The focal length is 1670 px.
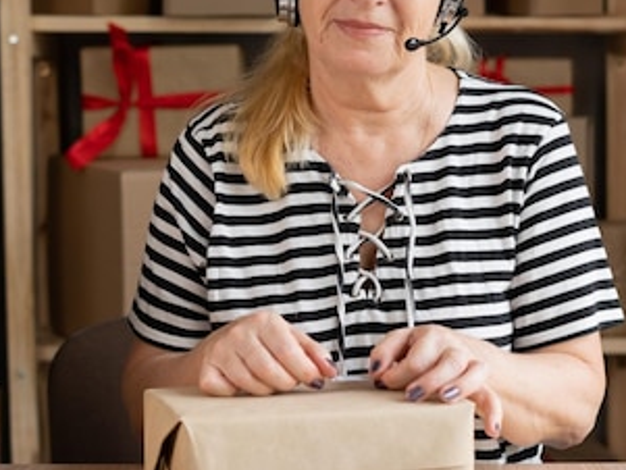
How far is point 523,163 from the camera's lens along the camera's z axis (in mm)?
1960

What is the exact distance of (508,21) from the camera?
10.0 feet

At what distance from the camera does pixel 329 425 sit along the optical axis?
1.42m

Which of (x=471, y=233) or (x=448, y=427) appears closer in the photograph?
(x=448, y=427)

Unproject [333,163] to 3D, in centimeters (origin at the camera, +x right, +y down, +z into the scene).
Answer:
(2, -9, 198)

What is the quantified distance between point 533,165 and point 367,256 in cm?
22

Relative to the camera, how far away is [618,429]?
3.32 m

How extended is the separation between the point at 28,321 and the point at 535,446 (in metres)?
1.32

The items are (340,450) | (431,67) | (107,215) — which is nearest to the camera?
(340,450)

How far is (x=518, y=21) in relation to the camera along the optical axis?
121 inches

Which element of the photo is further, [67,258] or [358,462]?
[67,258]

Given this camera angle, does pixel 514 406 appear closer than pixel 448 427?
No

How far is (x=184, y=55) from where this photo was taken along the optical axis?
3.07m

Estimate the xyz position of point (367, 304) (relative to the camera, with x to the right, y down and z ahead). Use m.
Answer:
(0.06, 0.08, 1.94)

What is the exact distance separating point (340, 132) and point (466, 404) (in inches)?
24.0

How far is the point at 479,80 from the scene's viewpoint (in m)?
2.07

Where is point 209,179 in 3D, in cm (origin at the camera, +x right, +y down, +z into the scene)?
(-13, -7, 201)

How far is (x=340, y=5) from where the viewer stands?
1883mm

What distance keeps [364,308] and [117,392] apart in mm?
386

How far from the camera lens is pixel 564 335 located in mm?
1910

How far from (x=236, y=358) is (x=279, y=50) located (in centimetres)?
63

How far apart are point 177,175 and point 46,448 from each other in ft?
4.28

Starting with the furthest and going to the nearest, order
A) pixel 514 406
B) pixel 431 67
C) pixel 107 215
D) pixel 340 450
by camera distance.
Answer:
pixel 107 215, pixel 431 67, pixel 514 406, pixel 340 450
